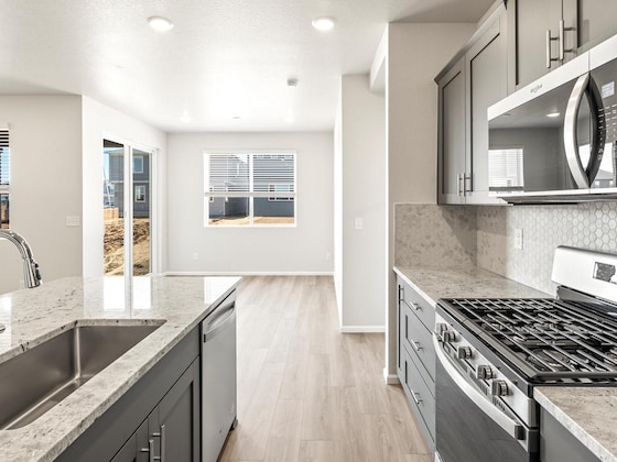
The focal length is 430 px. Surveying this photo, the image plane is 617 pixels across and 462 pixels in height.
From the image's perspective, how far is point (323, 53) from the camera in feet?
12.0

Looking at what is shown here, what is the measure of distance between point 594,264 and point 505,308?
0.38 meters

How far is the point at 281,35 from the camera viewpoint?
129 inches

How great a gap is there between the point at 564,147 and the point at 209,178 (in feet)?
23.5

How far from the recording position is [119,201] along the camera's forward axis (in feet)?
21.4

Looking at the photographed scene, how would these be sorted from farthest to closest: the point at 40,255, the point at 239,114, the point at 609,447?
the point at 239,114 → the point at 40,255 → the point at 609,447

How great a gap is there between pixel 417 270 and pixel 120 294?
1818mm

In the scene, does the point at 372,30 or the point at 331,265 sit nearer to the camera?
the point at 372,30

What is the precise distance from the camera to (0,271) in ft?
17.6

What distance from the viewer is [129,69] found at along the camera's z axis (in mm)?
4172

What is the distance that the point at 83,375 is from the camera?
1613 millimetres

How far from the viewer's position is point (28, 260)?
1187mm

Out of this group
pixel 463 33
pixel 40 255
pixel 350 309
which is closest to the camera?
pixel 463 33

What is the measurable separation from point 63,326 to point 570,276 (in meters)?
2.01

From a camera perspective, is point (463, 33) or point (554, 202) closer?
point (554, 202)

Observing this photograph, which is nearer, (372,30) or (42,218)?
(372,30)

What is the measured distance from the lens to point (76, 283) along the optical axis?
94.1 inches

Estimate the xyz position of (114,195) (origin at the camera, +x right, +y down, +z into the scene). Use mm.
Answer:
(-2861, -532, 6371)

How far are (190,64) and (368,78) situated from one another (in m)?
1.72

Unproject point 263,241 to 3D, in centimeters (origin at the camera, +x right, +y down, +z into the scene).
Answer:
(-82, 19, 789)

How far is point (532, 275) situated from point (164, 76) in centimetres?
386

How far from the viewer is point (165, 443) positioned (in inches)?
56.3

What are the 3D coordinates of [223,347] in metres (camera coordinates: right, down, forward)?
(-0.44, 0.60, 2.22)
